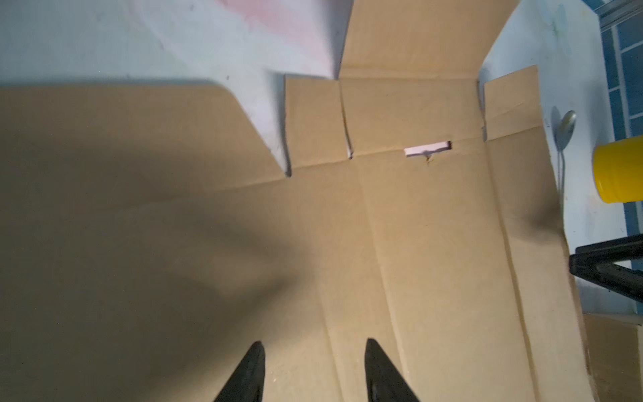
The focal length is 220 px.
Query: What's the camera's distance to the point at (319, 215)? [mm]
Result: Looking through the camera, the point at (319, 215) is about 144 mm away.
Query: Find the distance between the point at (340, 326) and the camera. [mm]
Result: Looking through the camera, the point at (340, 326) is about 144 mm away.
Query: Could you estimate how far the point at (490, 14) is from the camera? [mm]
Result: The camera is separated from the point at (490, 14) by 178 mm.
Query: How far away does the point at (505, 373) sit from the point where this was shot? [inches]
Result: From the lens, the point at (505, 373) is about 8.5 in away.
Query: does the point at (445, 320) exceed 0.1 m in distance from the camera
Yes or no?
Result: Yes.
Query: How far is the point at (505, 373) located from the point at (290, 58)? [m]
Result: The straight-line distance between the point at (505, 373) and the point at (290, 58) is 0.314 m.
